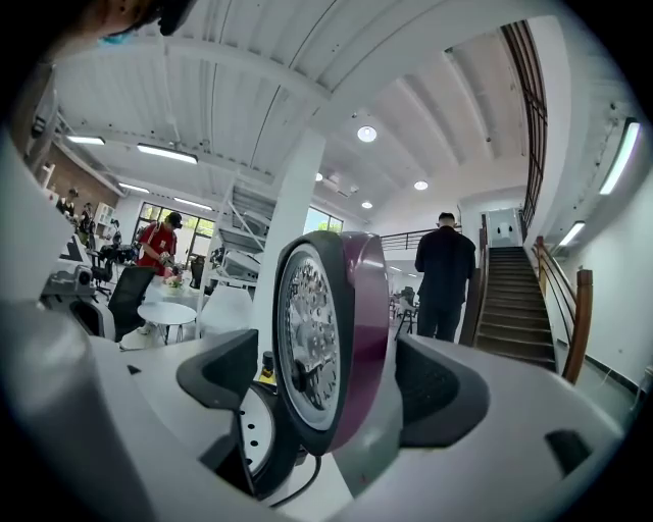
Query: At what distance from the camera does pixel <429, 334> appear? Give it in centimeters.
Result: That's 112.0cm.
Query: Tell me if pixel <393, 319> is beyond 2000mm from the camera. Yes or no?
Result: yes
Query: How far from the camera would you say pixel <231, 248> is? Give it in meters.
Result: 2.210m or so.
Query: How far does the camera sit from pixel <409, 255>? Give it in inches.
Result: Its depth is about 242.3in.
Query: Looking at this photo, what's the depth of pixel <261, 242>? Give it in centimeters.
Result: 136.2cm.
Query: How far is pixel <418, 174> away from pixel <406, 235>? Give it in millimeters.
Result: Approximately 2779mm.
